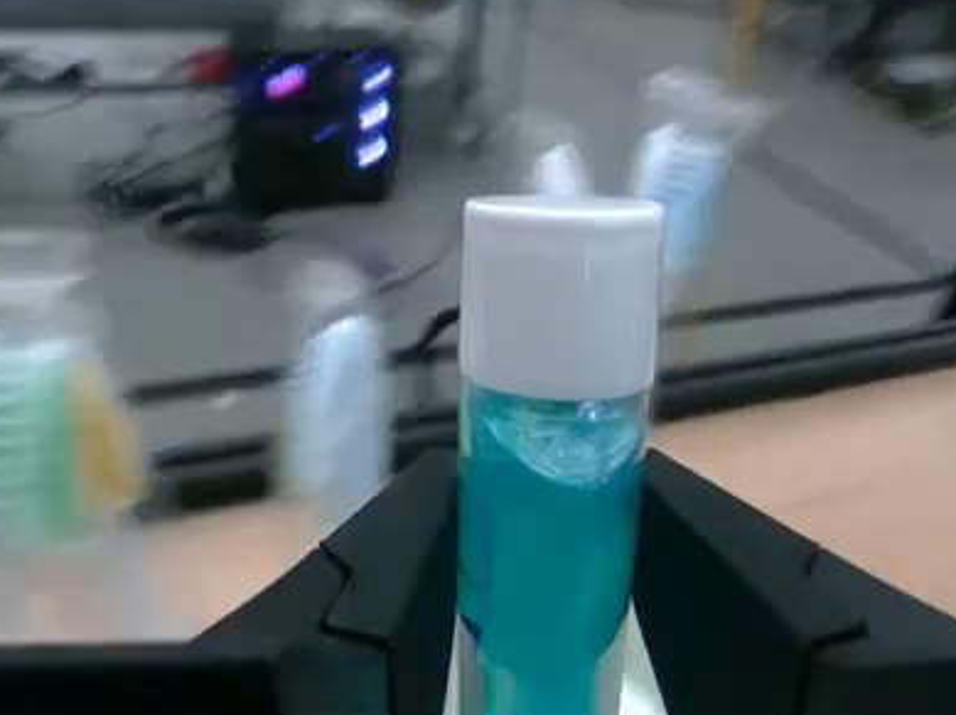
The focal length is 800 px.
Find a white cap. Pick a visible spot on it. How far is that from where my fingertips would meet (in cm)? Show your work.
Where the fingertips would meet: pixel (537, 476), depth ≈ 11.0 cm
White cap: pixel (559, 254), depth ≈ 8.0 cm
Ahead = object depth − fingertip depth = 8.0 − 11.0 = -3.0 cm
Right of the fingertips ≈ -0.1 cm
Down from the fingertips ≈ -2.7 cm
Total distance = √(ahead² + right² + down²) = √((-3.0)² + (-0.1)² + (-2.7)²) = 4.0 cm
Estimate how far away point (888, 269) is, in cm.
249.3
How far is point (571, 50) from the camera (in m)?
4.16
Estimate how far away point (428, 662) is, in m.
0.08
